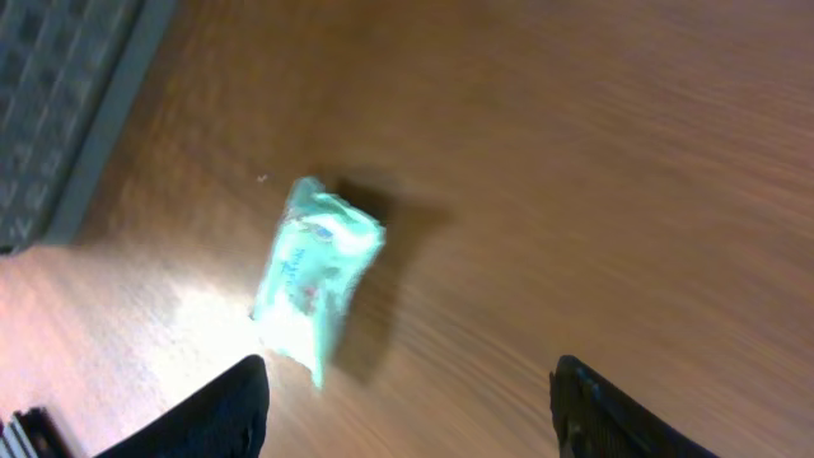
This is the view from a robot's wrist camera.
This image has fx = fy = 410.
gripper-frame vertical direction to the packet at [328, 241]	down
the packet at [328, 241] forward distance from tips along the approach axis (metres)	0.163
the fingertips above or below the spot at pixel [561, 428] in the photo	above
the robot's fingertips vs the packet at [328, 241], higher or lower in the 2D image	lower
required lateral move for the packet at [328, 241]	left
